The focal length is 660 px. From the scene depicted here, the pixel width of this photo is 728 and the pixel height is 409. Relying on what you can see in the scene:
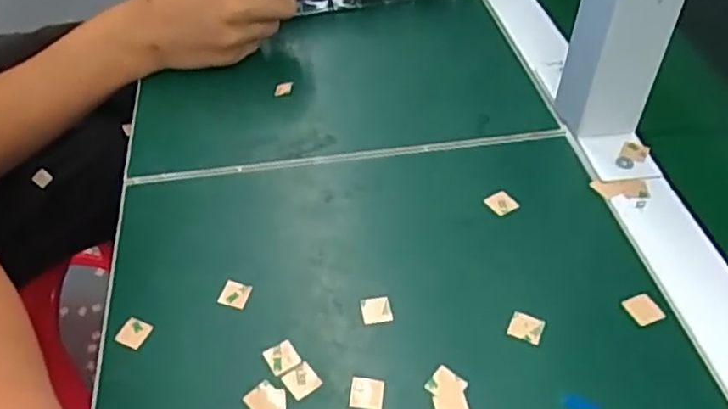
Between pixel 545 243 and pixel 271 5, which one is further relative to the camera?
pixel 271 5

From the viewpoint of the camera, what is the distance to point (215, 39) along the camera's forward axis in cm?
49.1

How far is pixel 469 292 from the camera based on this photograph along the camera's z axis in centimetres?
37.3

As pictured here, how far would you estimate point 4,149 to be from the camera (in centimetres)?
51.3

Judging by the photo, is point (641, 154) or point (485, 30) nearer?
point (641, 154)

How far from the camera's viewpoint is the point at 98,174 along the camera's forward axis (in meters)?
0.690

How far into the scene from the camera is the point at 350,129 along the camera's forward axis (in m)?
0.465

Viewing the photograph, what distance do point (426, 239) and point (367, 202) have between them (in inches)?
1.82

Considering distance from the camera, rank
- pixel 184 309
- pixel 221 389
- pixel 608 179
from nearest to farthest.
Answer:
pixel 221 389 < pixel 184 309 < pixel 608 179

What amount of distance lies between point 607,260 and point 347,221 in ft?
0.483

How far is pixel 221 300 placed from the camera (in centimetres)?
36.7

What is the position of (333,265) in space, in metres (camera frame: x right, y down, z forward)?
(-0.019, 0.035, 0.385)

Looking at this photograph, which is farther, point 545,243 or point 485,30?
point 485,30

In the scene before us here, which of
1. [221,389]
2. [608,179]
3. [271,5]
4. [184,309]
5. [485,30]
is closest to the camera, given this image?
[221,389]

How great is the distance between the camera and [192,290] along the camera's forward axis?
371 mm

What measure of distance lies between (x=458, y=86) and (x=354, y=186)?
0.453 feet

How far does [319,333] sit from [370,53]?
27.9 centimetres

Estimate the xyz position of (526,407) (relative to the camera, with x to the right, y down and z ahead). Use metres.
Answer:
(0.074, 0.094, 0.326)

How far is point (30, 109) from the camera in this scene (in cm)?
50.1

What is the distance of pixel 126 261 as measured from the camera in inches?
15.22

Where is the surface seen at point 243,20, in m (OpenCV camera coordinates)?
(-0.092, -0.139, 0.485)

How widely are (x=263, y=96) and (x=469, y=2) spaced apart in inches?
8.59

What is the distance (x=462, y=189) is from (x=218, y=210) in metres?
0.155
